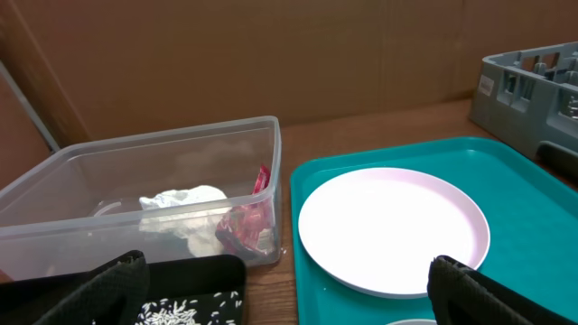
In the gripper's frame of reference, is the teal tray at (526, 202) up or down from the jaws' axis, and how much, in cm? The up/down offset of the teal tray at (526, 202) from the tool axis, in the tool frame, is 10.9 centimeters down.
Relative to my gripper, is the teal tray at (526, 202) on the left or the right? Right!
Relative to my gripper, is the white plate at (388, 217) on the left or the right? Right!
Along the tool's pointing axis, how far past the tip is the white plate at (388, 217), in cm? Close to 20.0 centimeters.
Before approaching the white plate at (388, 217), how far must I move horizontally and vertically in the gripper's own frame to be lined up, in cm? Shift 11.2 centimeters to the right and 12.8 centimeters down.
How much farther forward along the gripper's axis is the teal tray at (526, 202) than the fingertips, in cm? 20.1 centimeters.
